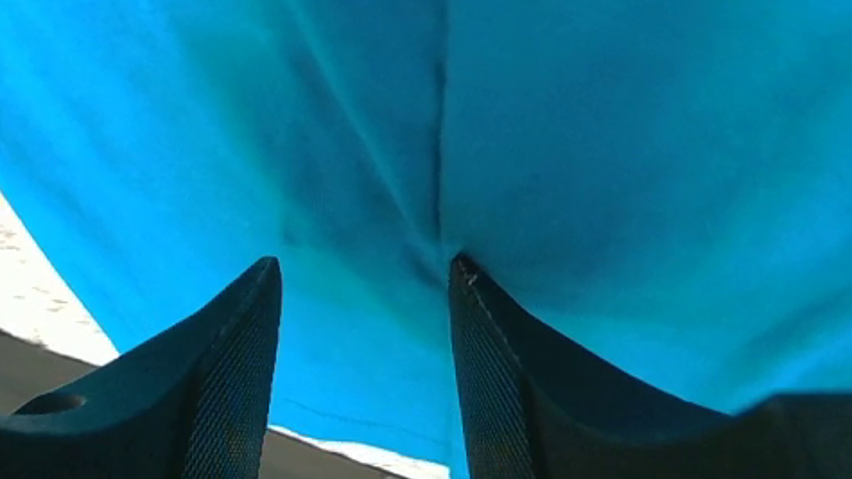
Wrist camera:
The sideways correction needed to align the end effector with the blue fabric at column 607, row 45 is four centimetres right.
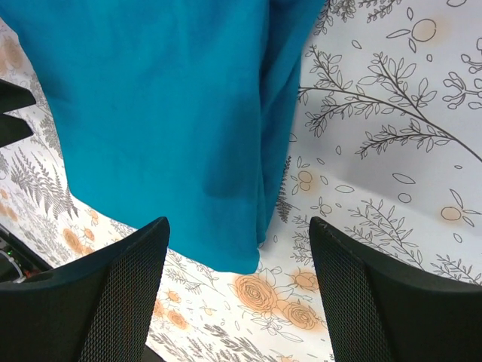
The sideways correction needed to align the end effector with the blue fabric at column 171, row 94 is four centimetres left.
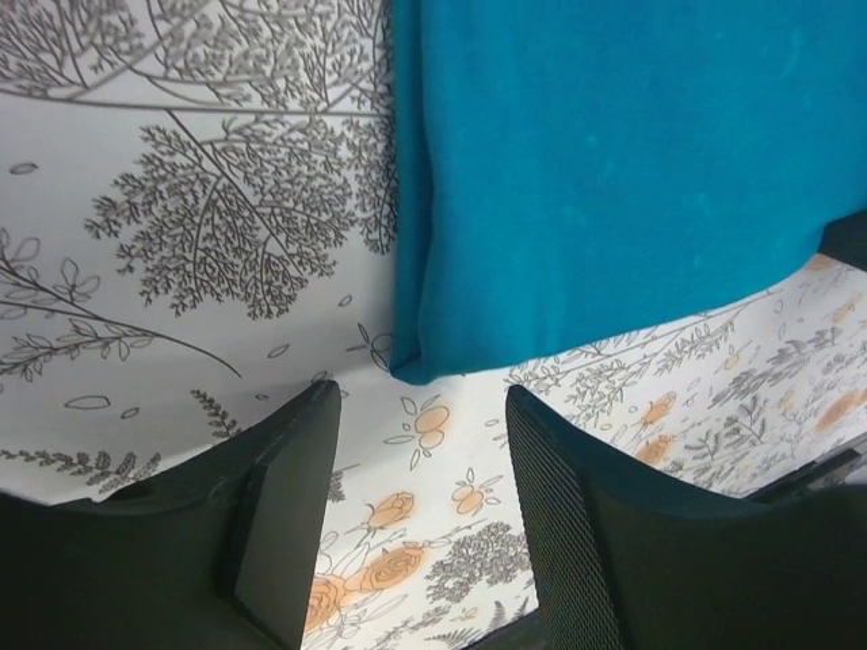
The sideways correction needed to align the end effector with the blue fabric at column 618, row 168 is five centimetres right.
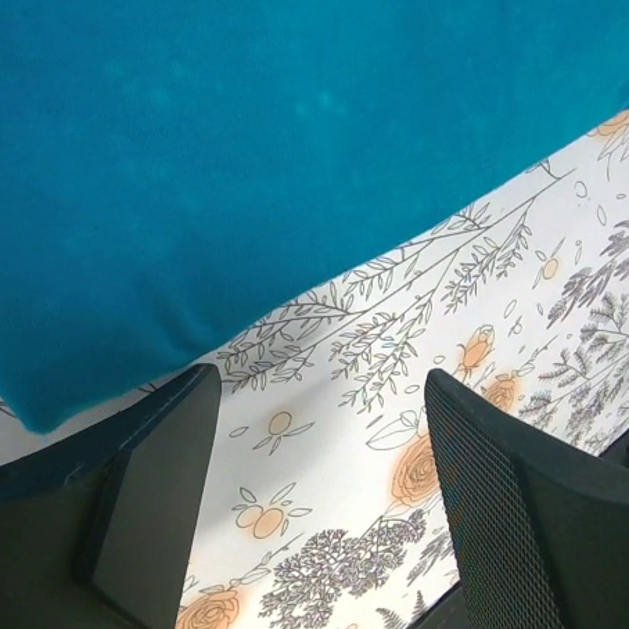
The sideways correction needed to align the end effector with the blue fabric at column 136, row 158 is three centimetres left.
